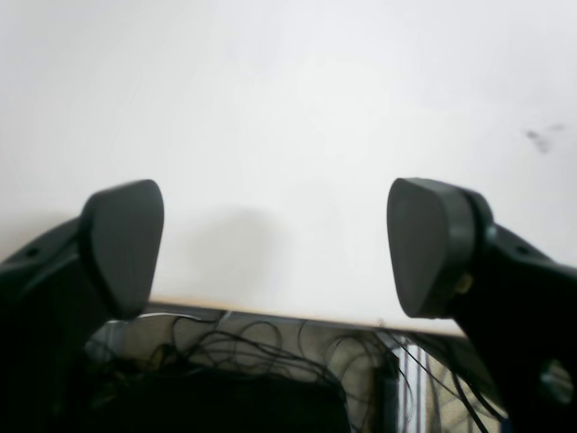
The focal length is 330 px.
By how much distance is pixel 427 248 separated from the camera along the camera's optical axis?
77mm

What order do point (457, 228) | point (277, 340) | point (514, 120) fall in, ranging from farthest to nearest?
point (277, 340) → point (514, 120) → point (457, 228)

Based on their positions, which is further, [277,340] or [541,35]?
[277,340]

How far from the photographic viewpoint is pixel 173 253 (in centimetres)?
17.5

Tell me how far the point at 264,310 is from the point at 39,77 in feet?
0.669

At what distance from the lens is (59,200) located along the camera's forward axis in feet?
0.619

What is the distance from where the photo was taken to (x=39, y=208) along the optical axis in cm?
19.0

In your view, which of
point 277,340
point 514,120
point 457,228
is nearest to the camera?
point 457,228

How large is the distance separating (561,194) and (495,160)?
0.034 metres

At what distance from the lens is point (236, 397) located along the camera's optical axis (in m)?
0.744

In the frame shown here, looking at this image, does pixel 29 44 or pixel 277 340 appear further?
pixel 277 340

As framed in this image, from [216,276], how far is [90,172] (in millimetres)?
98

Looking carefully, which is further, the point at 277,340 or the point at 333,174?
the point at 277,340

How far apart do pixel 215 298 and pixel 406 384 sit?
856 mm

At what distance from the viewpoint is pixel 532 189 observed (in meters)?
0.160

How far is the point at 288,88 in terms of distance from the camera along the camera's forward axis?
0.592ft

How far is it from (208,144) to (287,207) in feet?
0.189

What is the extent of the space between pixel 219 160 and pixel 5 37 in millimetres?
180

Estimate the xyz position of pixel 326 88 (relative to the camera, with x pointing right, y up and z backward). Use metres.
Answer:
(0.020, 0.070, -0.178)

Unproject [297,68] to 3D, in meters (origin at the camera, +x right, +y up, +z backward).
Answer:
(0.005, 0.082, -0.182)

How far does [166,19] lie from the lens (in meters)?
0.196

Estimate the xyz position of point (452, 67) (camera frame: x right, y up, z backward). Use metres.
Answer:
(0.086, 0.079, -0.173)

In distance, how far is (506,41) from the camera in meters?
0.172
